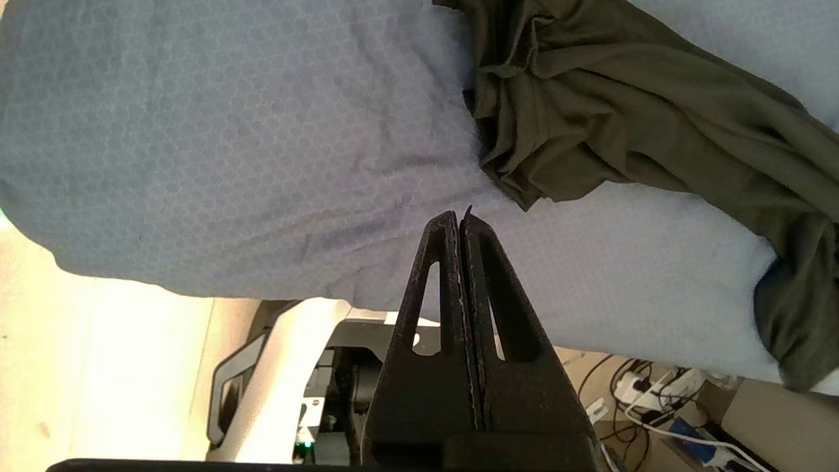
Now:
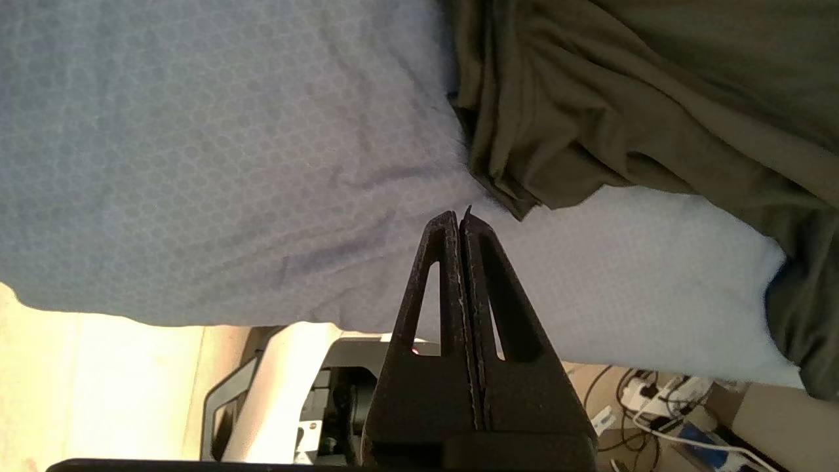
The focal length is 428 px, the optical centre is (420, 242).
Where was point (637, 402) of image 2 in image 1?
[630, 395]
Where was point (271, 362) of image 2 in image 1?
[278, 339]
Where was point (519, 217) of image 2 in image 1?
[524, 208]
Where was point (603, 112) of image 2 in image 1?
[608, 116]
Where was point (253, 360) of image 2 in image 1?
[261, 337]
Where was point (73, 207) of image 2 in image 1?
[120, 181]
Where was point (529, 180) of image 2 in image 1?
[534, 176]
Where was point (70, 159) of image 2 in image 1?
[119, 137]
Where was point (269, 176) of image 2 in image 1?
[298, 159]
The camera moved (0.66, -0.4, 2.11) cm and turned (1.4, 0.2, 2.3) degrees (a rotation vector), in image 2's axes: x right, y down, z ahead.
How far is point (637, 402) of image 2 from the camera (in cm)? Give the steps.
Same point in image 1: (630, 395)
Lens distortion: small
With the camera's turn undone = (630, 395) rotated by (-1.4, -0.2, -2.3) degrees = (636, 398)
Disparity in y = 398 − 402 = -4 px, too small to triangulate
Depth ≈ 134.7 cm
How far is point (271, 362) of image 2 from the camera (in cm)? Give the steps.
Same point in image 1: (278, 339)
Lens distortion: small
With the camera's turn undone = (278, 339) rotated by (-1.4, -0.2, -2.3) degrees = (280, 356)
Disparity in x = 280 − 271 = 9 px, too small to triangulate
Depth ≈ 65.1 cm
